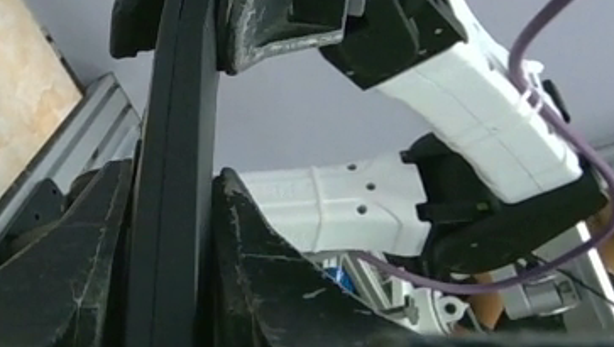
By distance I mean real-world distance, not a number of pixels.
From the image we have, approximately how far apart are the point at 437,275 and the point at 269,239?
46.4 centimetres

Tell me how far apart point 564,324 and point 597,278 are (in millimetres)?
93

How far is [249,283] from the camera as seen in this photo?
9.0cm

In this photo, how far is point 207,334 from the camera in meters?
0.09

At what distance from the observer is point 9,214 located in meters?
0.60

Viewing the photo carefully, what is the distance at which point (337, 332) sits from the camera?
0.07 meters

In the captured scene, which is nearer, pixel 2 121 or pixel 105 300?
pixel 105 300

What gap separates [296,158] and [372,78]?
520 millimetres

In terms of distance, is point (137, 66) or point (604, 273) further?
point (604, 273)

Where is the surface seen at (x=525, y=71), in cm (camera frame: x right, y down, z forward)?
(12.2, -5.9, 44.3)

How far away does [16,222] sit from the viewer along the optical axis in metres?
0.60

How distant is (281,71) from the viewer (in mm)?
813

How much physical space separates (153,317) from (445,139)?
378 millimetres

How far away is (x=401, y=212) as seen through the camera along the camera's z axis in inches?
21.10

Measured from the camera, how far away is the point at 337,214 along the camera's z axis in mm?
533

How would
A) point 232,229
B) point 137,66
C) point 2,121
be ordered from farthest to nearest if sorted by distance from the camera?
point 137,66
point 2,121
point 232,229

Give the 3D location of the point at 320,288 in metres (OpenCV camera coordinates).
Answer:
(0.001, 0.013, 0.089)

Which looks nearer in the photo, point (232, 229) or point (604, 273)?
point (232, 229)

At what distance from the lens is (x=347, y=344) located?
7.0 centimetres

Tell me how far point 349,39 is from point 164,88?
8.65 inches

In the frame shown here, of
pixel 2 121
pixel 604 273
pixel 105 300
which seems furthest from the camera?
pixel 604 273

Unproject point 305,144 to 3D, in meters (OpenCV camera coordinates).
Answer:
(-0.005, -0.034, 0.863)

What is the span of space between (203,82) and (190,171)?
27mm
